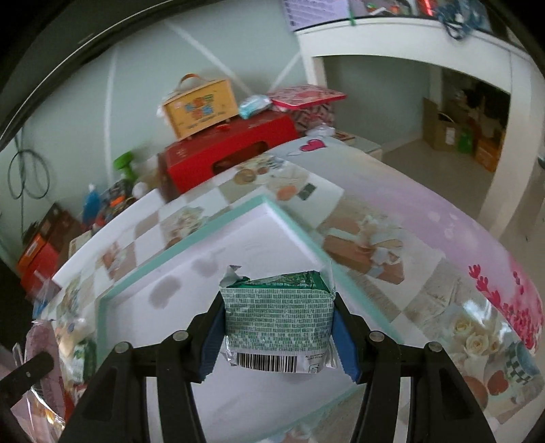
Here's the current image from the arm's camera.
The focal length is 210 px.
Any idea how far point [301, 160] is from point [391, 233]? Use m. Number only.
Answer:
0.227
what is distance between point [156, 275] and point [442, 167]
Use m. Number only.
Answer:
1.452
Estimate the distance between the camera and point [156, 275]. Use m. Number only.
Answer:
0.246
Work out how far point [442, 167] is from the camera's viewpoint. Use m. Number only.
Answer:
0.926
Which is further into the scene, point [216, 94] or point [391, 233]?
Answer:
point [216, 94]
I'm trying to figure out if point [301, 160] or point [396, 210] is closer to the camera. Which?
Answer:
point [396, 210]
So how far away from us is point [344, 346] in this picture? Use m. Number only.
Answer:
0.078
